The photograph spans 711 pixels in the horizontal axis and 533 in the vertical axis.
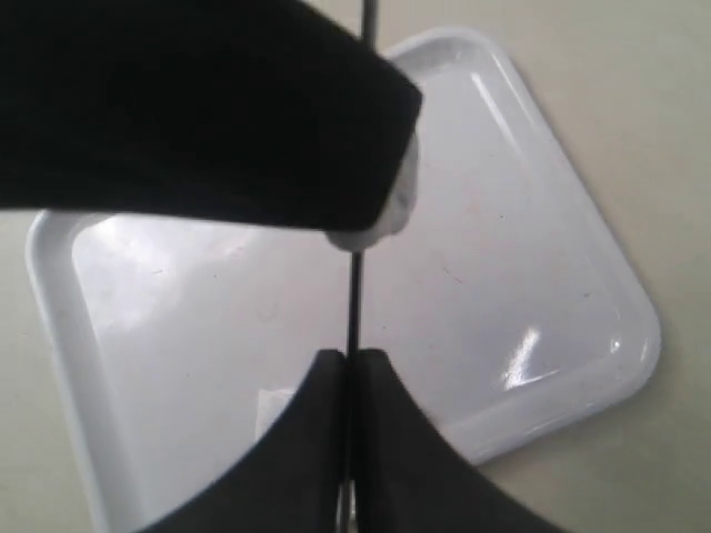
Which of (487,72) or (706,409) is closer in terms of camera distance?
(706,409)

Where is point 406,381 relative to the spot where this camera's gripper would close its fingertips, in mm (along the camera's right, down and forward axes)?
(24, 31, 129)

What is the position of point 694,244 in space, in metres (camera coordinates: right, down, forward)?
(0.153, 0.000, 0.249)

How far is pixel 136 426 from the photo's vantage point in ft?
0.859

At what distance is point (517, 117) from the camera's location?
26.9 cm

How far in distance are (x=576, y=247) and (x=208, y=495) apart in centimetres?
22.3

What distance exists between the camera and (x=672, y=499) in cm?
22.7

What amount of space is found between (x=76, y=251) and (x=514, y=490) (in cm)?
24.1

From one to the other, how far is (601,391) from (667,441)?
3.4cm

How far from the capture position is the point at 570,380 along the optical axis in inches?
9.40

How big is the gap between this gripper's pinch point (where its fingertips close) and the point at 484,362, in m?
0.141

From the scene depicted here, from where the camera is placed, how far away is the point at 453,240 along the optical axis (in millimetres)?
261

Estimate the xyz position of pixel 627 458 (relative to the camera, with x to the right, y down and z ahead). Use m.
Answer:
(0.115, 0.090, 0.233)

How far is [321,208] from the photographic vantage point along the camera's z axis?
0.073 metres

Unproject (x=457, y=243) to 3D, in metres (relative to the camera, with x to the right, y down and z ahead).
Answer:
(0.049, 0.000, 0.260)

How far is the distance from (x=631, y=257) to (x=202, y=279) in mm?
203

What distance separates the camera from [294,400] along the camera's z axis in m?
0.093

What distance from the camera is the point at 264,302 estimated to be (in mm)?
266

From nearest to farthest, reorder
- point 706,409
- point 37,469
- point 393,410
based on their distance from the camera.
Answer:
point 393,410 → point 706,409 → point 37,469

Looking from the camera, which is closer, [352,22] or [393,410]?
[393,410]

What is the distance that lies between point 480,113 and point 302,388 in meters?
0.211

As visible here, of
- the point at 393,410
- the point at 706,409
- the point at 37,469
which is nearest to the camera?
the point at 393,410

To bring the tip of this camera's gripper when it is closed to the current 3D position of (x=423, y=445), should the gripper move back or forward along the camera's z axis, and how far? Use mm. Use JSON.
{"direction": "back", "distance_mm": 41}

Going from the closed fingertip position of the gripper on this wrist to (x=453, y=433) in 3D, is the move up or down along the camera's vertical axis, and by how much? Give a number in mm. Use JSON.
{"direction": "down", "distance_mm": 51}

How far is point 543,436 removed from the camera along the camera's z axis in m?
0.239
